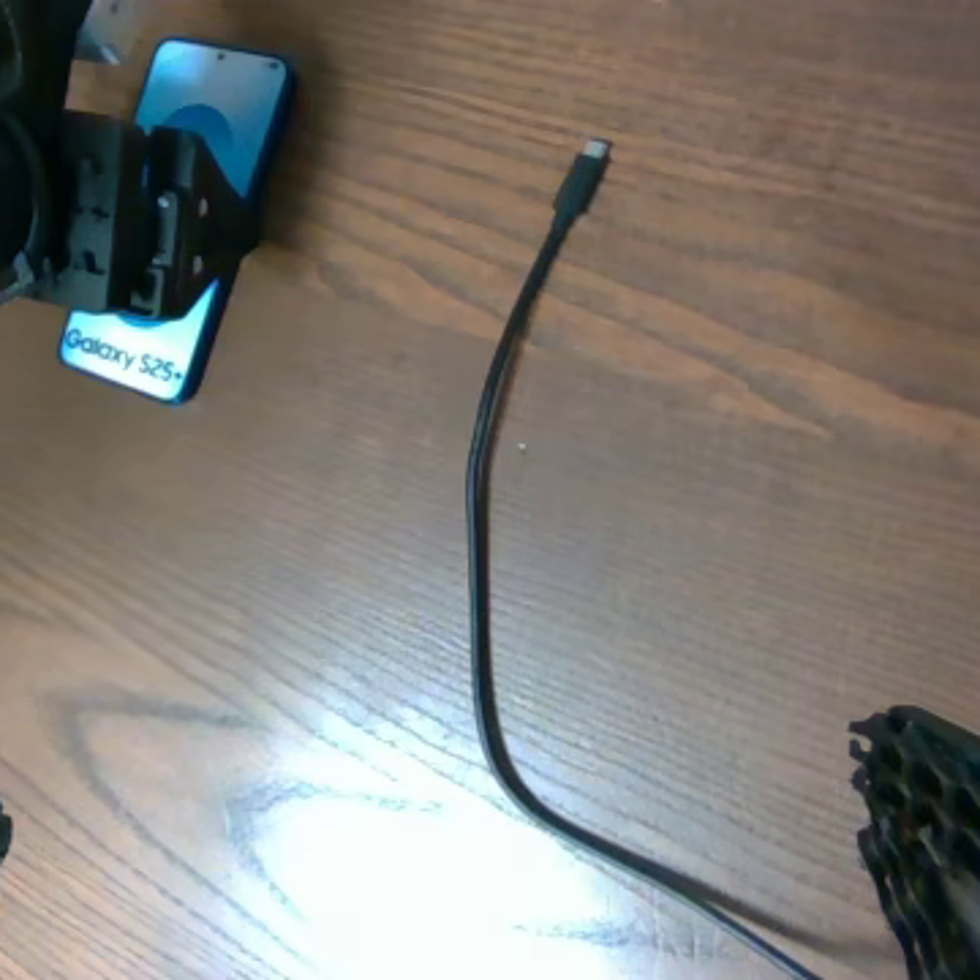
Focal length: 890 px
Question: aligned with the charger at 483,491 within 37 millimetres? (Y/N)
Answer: N

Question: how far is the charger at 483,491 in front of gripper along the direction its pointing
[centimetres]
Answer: approximately 24 centimetres

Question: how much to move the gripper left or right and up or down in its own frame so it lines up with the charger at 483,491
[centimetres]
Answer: right by 3 centimetres / down by 7 centimetres

